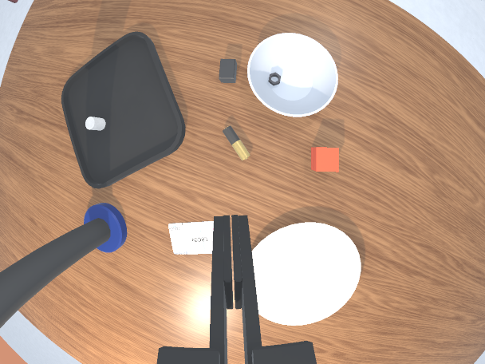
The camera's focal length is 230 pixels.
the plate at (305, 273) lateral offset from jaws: Right: 0.12 meters
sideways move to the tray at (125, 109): Left: 0.16 meters
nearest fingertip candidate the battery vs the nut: The battery
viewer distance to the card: 0.36 meters
